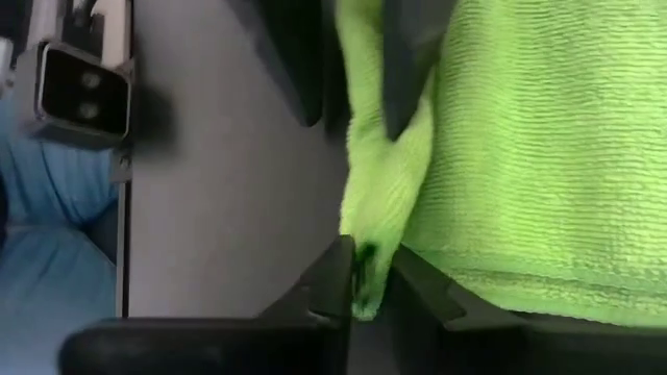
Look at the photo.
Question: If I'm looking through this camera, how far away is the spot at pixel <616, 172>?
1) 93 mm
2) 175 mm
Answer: 1) 93 mm

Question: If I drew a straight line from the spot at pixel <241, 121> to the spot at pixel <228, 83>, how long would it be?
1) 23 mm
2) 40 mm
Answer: 1) 23 mm

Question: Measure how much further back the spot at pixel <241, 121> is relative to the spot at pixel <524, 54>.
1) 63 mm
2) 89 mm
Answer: 1) 63 mm

